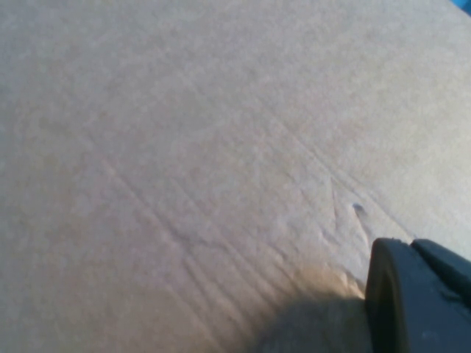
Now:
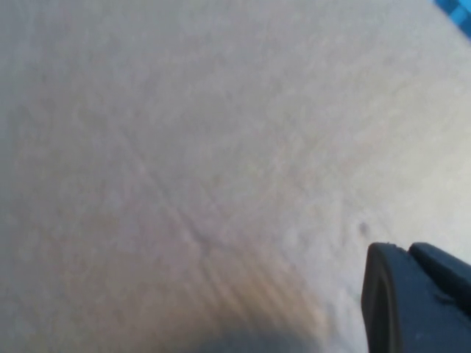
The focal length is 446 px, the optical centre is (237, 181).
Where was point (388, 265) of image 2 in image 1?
on the gripper
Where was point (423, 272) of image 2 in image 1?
on the gripper
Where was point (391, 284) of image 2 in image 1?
on the gripper
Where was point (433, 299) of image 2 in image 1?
on the gripper
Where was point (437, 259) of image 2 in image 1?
on the gripper
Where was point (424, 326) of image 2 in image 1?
on the gripper
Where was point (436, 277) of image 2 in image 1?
on the gripper
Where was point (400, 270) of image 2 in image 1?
on the gripper
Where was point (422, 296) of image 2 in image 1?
on the gripper
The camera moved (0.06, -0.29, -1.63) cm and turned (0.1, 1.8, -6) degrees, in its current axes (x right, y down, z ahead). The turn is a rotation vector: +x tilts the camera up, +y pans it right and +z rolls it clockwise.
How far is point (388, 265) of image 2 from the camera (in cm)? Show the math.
Same point in image 1: it moves with the camera, so can't triangulate
Estimated depth ~ 10.2 cm
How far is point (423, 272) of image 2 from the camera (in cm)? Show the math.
Same point in image 1: it moves with the camera, so can't triangulate
Estimated depth ~ 9.9 cm
